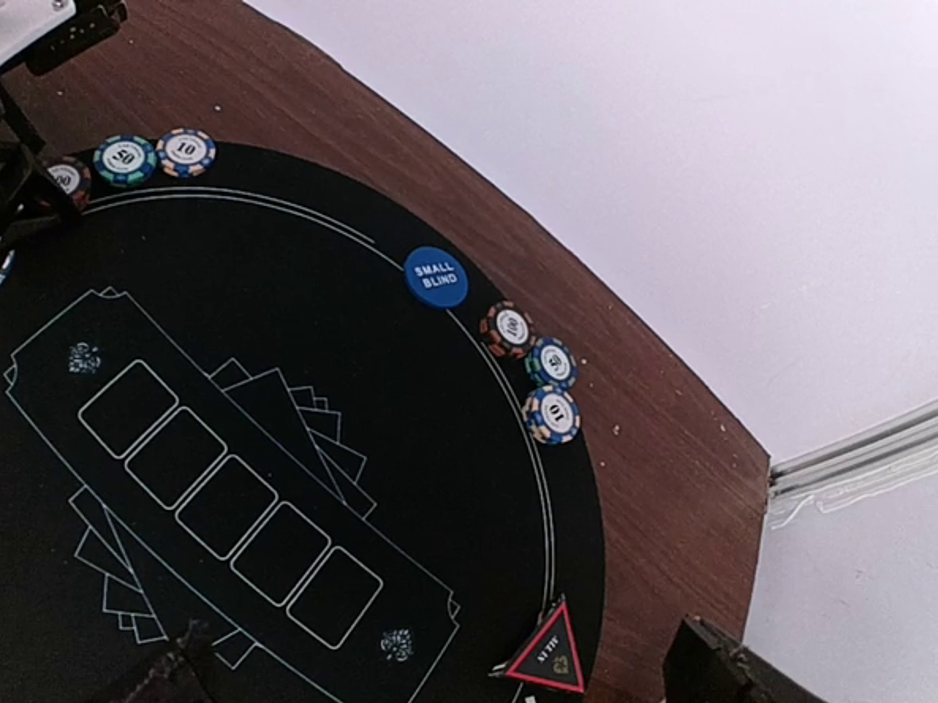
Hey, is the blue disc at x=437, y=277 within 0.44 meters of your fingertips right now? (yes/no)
yes
